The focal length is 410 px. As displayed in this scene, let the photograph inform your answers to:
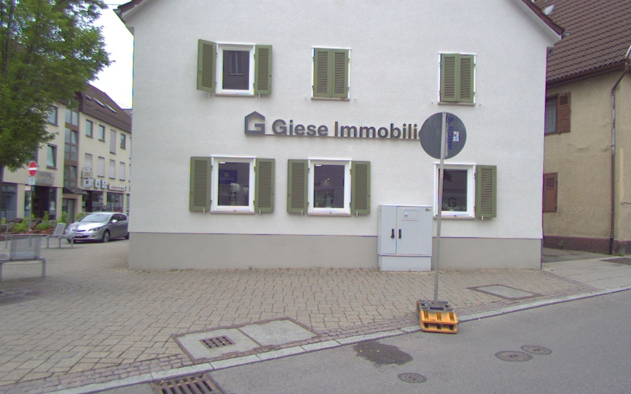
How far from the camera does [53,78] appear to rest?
21.5 feet

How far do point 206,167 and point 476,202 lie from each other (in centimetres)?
623

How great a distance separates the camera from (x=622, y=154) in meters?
13.6

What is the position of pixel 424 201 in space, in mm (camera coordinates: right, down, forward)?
(2538, 90, 9641)

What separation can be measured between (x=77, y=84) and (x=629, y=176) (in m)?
15.9

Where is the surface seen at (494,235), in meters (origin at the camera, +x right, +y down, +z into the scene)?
(4.22, 0.88, 9.77)

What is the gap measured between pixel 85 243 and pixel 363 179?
41.7 ft

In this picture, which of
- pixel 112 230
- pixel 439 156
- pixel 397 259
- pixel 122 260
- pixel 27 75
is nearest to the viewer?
pixel 439 156

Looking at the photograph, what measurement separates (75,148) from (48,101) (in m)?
30.6

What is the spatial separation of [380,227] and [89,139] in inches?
1368

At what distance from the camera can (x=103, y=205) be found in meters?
35.3

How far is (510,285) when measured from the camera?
754 centimetres

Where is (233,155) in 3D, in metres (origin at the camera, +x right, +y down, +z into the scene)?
(-1.85, -0.90, 9.31)

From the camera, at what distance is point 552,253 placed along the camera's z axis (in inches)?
492

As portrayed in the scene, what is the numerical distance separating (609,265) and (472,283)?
5.39 metres

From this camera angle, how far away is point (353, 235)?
948 cm

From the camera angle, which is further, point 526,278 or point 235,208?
point 235,208

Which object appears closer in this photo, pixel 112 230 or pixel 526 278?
pixel 526 278

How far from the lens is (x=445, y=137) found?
541 cm

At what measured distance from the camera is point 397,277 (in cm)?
808

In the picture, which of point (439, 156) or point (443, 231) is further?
point (443, 231)

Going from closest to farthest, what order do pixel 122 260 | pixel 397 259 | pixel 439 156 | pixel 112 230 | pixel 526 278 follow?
pixel 439 156, pixel 526 278, pixel 397 259, pixel 122 260, pixel 112 230

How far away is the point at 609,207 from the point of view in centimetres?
1345
